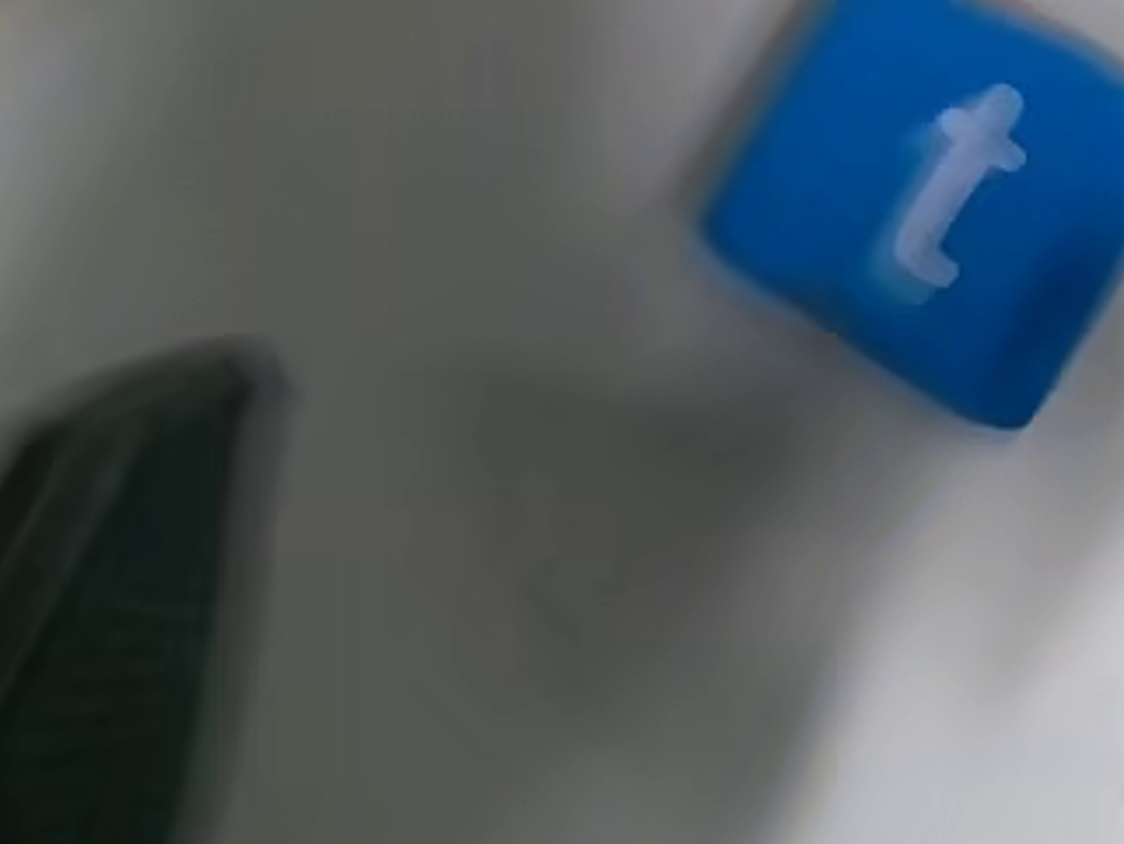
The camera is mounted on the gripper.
The width across the blue block works out to 3 centimeters.
The camera's distance to the blue block comes out to 12 centimeters.
